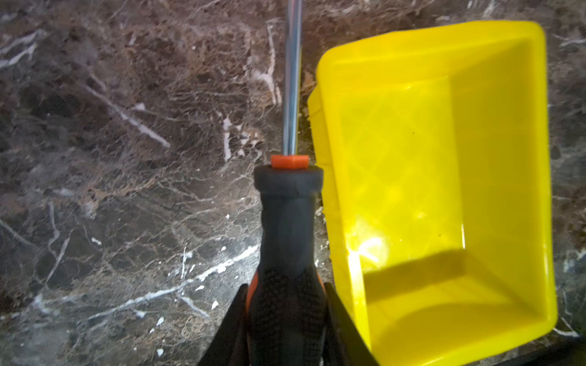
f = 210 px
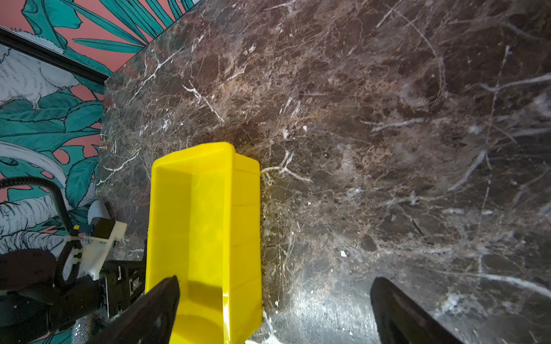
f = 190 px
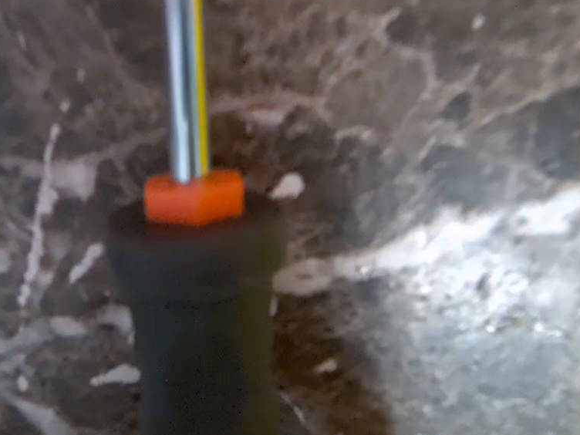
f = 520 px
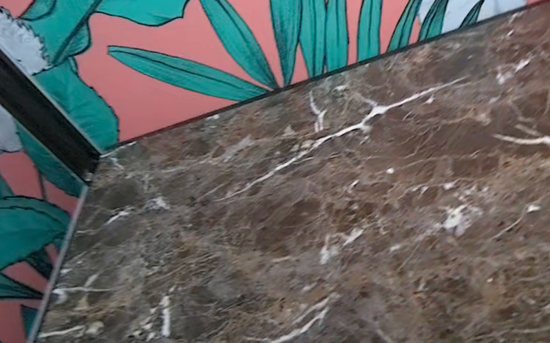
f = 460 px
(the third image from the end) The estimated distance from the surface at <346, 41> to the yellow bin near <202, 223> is 34 centimetres.
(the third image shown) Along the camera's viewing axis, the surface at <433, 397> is 10 centimetres out.
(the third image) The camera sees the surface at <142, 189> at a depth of 8 centimetres.
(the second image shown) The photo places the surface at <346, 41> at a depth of 25 centimetres.
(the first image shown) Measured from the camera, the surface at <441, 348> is 17 centimetres away.
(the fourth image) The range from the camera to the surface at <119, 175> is 62 centimetres.
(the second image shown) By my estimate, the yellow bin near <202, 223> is 34 centimetres from the camera.
